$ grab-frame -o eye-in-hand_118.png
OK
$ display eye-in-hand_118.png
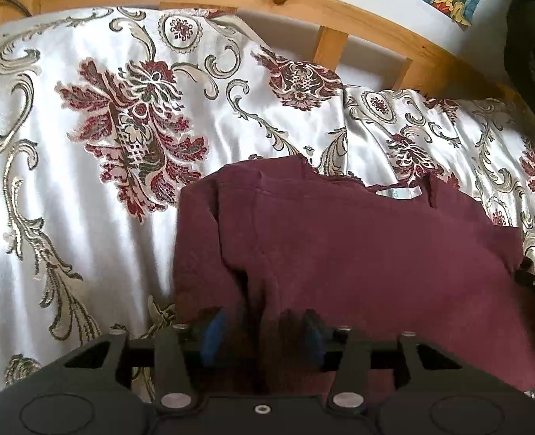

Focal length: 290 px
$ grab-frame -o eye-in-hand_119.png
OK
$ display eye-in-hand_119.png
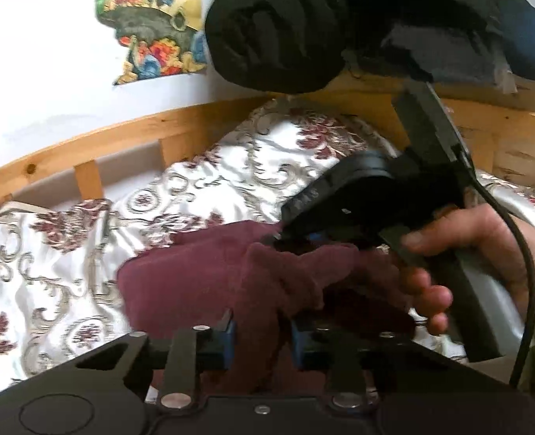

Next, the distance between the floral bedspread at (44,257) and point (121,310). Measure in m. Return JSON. {"estimate_m": 0.215}
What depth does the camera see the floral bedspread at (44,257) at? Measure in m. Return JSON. {"estimate_m": 0.367}
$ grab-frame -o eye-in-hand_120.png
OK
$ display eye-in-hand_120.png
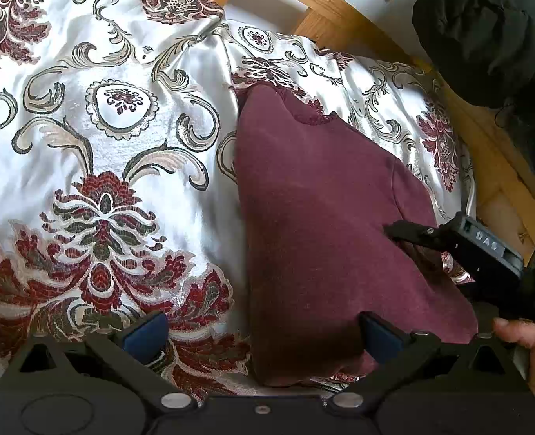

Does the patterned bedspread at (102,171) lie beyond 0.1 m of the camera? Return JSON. {"estimate": true}
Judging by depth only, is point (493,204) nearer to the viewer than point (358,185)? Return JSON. {"estimate": false}
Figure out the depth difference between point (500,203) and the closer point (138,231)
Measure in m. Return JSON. {"estimate_m": 0.286}
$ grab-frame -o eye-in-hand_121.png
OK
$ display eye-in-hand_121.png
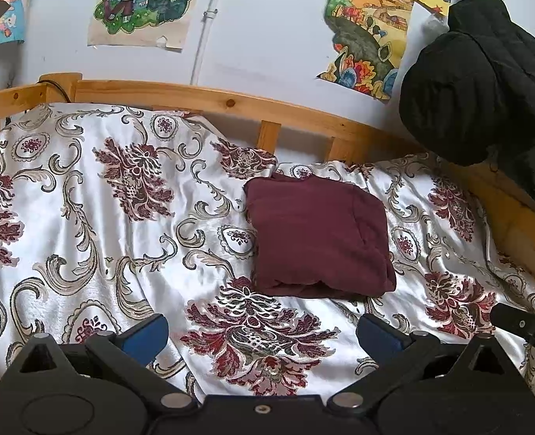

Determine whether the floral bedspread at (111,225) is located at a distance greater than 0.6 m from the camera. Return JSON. {"estimate": false}
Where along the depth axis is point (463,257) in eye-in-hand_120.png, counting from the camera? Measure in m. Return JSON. {"estimate_m": 0.203}
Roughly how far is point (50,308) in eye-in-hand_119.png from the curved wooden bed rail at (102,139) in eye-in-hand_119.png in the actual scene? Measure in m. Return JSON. {"estimate_m": 0.339}
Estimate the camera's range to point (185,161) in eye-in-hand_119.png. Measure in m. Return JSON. {"estimate_m": 0.610}
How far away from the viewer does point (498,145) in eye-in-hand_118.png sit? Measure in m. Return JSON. {"estimate_m": 0.407}
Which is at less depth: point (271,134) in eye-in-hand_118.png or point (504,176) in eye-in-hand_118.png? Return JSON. {"estimate": "point (271,134) in eye-in-hand_118.png"}
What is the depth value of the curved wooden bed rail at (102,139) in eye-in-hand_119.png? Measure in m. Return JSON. {"estimate_m": 0.490}
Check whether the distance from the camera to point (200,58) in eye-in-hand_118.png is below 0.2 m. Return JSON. {"estimate": false}
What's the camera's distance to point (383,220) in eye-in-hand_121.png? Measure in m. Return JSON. {"estimate_m": 0.478}
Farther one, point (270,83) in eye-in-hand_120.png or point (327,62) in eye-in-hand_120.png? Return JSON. {"estimate": "point (327,62) in eye-in-hand_120.png"}
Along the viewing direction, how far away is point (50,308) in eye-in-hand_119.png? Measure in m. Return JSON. {"estimate_m": 0.284}
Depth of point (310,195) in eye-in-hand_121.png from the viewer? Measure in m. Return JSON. {"estimate_m": 0.522}
